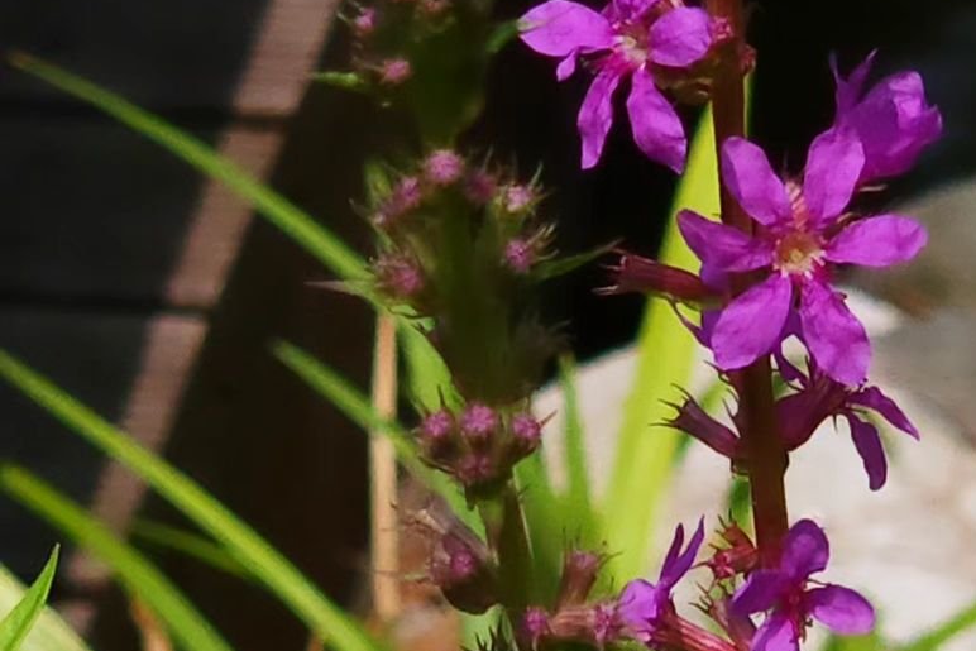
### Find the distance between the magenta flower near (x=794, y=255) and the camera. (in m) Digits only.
0.239

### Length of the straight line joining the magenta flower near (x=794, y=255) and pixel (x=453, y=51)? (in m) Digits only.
0.034

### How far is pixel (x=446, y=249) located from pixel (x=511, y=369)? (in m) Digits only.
0.012

